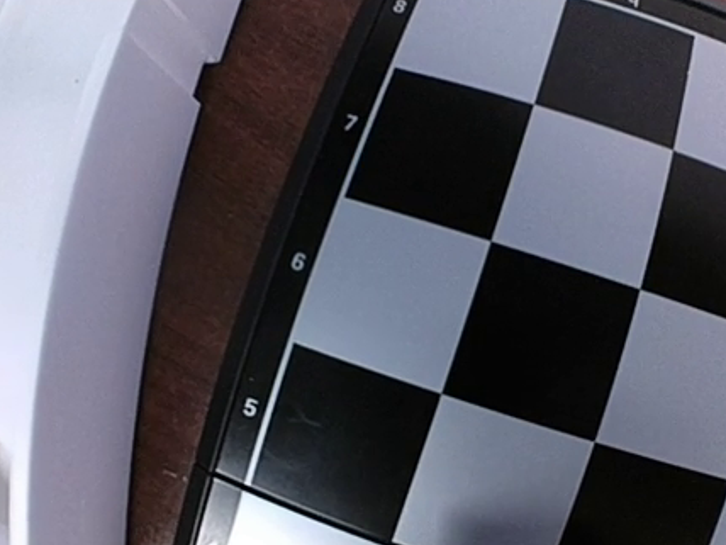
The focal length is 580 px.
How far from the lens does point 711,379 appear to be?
0.10 m

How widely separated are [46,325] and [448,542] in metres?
0.09

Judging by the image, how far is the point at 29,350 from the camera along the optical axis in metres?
0.10

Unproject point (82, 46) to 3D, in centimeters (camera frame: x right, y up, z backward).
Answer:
(-9.0, 7.0, -15.8)

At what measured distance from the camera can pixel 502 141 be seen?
0.12 metres

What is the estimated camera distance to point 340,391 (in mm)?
113

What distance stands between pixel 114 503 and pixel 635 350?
12.5cm

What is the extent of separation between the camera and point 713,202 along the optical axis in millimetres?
104

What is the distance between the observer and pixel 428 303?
4.43 inches

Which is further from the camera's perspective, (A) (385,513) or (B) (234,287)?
(B) (234,287)

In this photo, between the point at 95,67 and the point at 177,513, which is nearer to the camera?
the point at 95,67

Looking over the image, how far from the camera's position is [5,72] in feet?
0.54

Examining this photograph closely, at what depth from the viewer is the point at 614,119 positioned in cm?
11.1

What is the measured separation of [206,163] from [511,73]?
0.08 meters

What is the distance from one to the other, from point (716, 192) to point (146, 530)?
0.16 meters

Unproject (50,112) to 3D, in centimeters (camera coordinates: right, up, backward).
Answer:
(-9.7, 4.9, -15.6)

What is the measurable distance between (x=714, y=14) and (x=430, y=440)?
119 millimetres

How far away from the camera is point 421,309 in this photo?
0.11 meters

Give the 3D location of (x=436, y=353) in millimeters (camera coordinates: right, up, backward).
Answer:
(14, -16, -110)

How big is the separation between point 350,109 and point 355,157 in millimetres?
11

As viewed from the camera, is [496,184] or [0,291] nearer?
[496,184]
